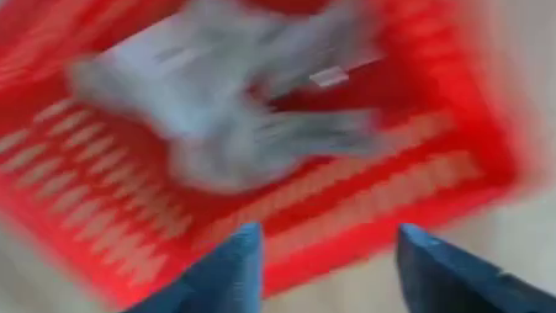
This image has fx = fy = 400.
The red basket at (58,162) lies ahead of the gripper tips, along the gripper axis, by 5 centimetres.
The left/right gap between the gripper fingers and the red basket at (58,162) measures 10 centimetres to the left.
